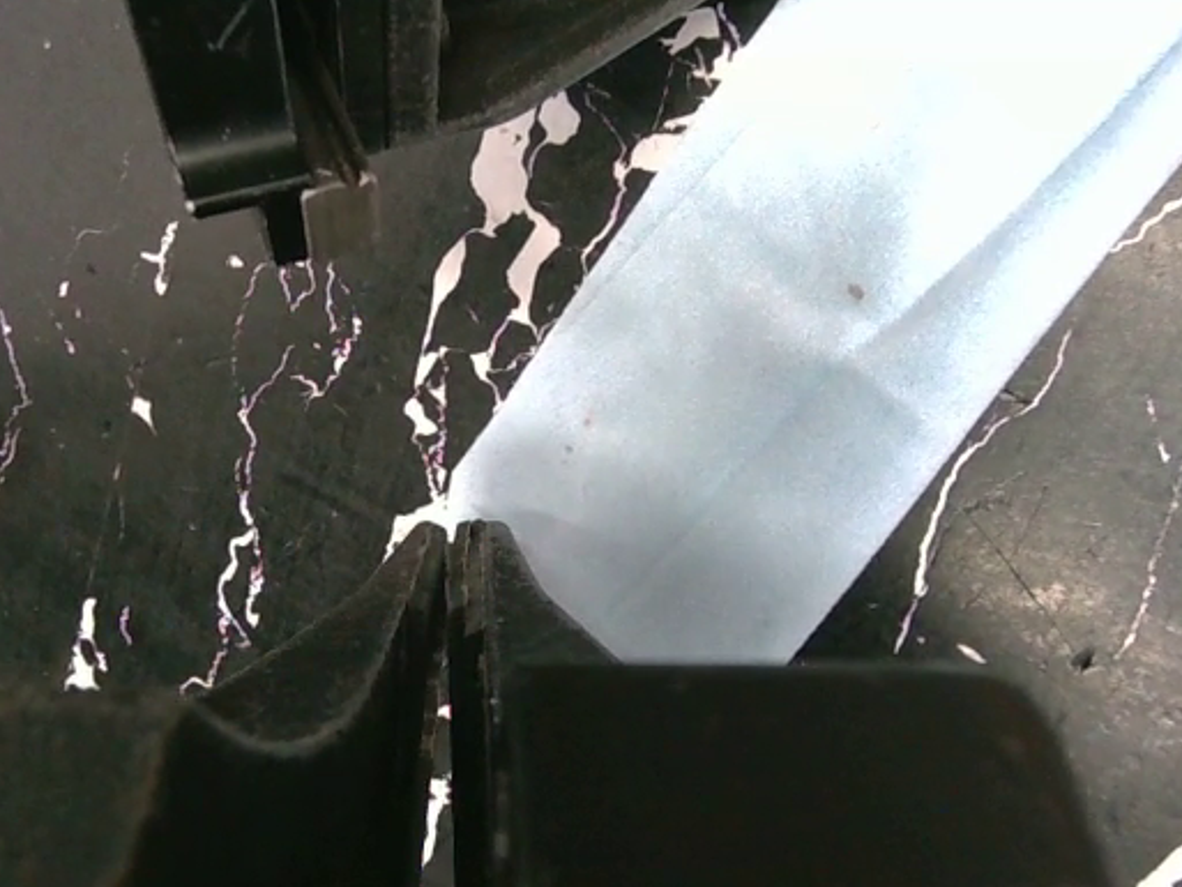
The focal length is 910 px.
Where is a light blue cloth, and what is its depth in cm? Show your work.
Pixel: (966, 97)
Edges: (711, 101), (1029, 352)
Size in the image = √((1029 − 711)² + (352 − 101)²) = 405 px
Actual size ≈ 6.0 cm
Depth = focal length × actual size ÷ size in the image = 910 × 6.0 ÷ 405 = 13.5 cm
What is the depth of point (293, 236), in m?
0.079
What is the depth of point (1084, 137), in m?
0.121
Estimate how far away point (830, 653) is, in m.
0.147
